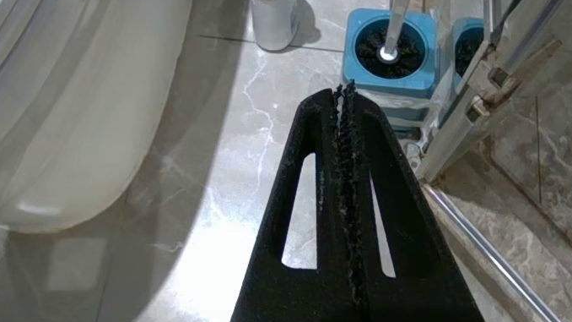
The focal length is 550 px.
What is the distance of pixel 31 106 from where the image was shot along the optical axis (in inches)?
15.66

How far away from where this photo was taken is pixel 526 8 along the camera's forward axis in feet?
1.137

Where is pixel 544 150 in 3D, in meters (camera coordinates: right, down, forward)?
(0.318, -0.014, 0.668)

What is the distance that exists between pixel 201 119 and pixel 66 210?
0.725ft

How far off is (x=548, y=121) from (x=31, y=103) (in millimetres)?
590

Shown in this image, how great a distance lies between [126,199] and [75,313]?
14.7 centimetres

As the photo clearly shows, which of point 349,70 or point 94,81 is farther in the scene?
point 349,70

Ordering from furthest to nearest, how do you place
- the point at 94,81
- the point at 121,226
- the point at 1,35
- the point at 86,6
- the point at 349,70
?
1. the point at 121,226
2. the point at 349,70
3. the point at 94,81
4. the point at 86,6
5. the point at 1,35

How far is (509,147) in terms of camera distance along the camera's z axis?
2.194ft

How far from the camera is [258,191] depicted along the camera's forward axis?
698mm

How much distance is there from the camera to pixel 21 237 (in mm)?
692

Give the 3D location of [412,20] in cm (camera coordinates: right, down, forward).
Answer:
(14.1, -15.6, 59.8)

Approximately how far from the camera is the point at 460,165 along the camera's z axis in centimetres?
65.7

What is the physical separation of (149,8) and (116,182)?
8.43 inches

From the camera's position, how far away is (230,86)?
2.467ft

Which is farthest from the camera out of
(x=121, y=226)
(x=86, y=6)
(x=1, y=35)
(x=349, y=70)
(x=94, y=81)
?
(x=121, y=226)

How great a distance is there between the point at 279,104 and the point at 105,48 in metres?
0.296

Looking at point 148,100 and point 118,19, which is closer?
point 118,19

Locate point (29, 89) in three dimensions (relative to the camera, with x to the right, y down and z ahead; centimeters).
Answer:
(-18.1, -5.1, 37.8)

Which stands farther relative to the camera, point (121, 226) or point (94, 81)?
point (121, 226)

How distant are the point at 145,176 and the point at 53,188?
18.4cm

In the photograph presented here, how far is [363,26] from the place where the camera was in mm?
611

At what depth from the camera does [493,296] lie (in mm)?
630
